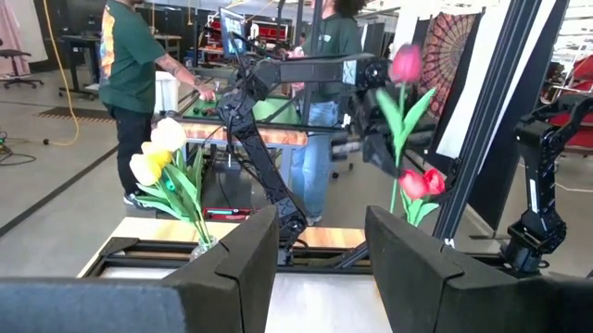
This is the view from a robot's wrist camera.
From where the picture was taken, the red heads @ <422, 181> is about 47 centimetres away.
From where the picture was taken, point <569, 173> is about 400 centimetres away.
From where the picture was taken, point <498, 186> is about 253 centimetres away.
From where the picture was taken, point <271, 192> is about 60 centimetres away.
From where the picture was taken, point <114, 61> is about 163 centimetres away.
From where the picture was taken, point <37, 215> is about 219 centimetres away.
